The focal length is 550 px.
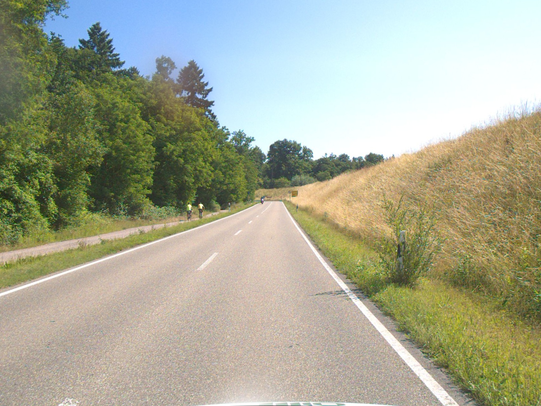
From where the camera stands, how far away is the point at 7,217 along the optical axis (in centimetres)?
2282

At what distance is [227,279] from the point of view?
10.6 metres

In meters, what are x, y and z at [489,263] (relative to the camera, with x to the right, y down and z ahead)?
(3.59, 0.95, 8.94)

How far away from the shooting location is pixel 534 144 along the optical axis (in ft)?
50.9

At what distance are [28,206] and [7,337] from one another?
19.1 m

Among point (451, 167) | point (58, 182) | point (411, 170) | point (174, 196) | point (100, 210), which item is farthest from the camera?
point (174, 196)

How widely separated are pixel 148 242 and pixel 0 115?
23.8 ft

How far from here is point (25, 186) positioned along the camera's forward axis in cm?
2401

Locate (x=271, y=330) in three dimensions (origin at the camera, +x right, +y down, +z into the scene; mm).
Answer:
(10, 1467, 6619)

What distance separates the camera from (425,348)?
582cm

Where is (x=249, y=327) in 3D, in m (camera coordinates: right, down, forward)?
(-0.26, 1.44, 6.63)

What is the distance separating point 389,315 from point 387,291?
1.06 meters

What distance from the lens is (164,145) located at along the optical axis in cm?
5066

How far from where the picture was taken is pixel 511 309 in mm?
7531

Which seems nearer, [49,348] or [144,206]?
[49,348]

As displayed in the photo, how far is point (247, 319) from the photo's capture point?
713 centimetres

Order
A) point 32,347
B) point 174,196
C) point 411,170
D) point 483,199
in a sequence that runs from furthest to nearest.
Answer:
point 174,196 → point 411,170 → point 483,199 → point 32,347

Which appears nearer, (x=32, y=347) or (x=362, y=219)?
(x=32, y=347)

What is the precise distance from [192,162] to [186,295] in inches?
1813

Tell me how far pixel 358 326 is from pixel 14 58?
15.0 m

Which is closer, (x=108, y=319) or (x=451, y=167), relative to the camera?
(x=108, y=319)

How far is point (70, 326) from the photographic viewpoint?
6706 millimetres

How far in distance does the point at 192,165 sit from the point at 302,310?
46929mm
